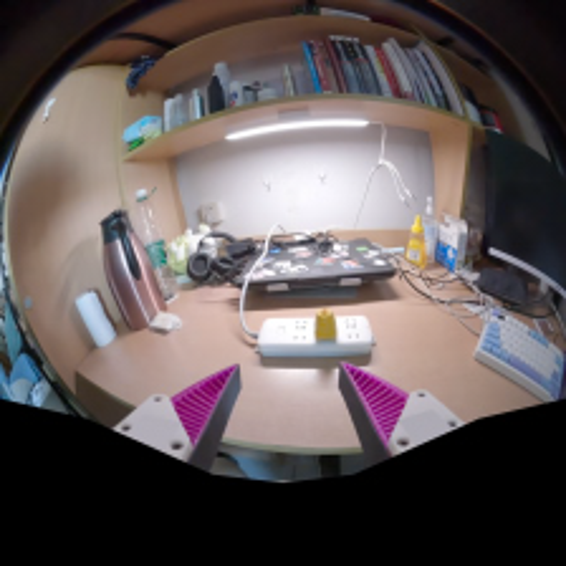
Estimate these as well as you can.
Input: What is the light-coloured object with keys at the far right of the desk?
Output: A blue and white keyboard
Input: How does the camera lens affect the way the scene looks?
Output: The wide fisheye view makes straight edges, like the shelf, look curved.
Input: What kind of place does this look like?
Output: A desk with a bookshelf above
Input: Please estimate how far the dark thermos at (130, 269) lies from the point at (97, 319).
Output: Around 17.1 cm, point to point.
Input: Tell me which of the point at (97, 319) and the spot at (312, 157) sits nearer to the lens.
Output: It's the point at (97, 319).
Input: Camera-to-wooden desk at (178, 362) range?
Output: Looks like 34.5 cm.
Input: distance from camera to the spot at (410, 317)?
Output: Approximately 37.8 cm.
